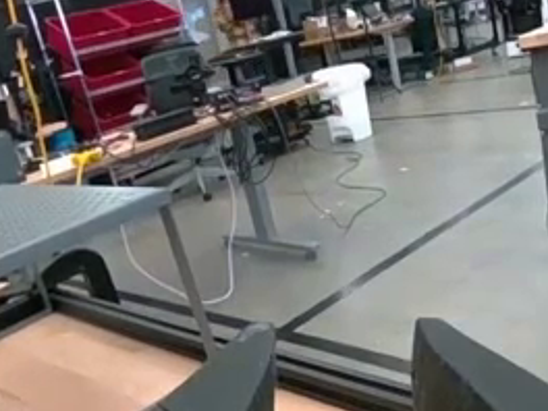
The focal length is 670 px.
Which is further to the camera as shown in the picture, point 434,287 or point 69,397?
point 434,287

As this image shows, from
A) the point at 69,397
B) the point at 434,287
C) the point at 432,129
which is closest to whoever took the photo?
the point at 69,397

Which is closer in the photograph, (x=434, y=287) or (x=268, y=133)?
(x=434, y=287)

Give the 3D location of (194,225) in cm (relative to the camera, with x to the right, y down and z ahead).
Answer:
(-46.4, 11.7, 389.9)

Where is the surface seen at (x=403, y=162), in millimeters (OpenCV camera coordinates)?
(831, -270, 4320)

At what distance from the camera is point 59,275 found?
0.780 m

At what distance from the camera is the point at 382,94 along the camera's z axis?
5.697 meters

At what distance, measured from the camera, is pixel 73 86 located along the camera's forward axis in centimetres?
466.9

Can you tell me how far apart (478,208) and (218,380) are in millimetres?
3355

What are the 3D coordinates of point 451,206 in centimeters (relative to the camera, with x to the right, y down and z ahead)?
(89.0, 0.7, 337.2)

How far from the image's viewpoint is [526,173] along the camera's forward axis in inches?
142.70

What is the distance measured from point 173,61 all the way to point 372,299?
1734mm

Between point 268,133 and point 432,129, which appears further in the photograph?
point 432,129

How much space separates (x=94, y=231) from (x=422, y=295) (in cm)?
220.4

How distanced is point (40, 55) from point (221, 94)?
205.8cm

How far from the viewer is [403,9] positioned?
17.159ft

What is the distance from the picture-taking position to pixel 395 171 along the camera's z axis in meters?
4.234

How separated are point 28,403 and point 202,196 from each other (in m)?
3.694

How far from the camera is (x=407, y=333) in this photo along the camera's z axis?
2.268 meters

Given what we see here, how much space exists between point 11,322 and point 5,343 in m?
0.038

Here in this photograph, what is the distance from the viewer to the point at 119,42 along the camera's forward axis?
4.820 meters

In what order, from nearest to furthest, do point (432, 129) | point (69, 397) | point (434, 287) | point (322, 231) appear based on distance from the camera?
point (69, 397), point (434, 287), point (322, 231), point (432, 129)

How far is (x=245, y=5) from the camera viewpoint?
15.744 ft
